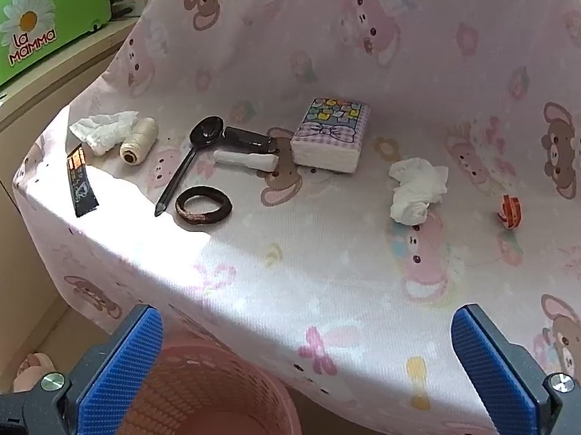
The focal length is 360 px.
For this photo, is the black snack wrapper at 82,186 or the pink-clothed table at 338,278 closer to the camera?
pink-clothed table
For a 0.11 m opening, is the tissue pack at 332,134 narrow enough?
yes
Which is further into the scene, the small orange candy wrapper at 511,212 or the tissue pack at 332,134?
tissue pack
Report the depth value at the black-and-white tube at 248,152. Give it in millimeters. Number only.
299
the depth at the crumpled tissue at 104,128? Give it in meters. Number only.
0.305
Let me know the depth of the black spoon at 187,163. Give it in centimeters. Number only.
28.3
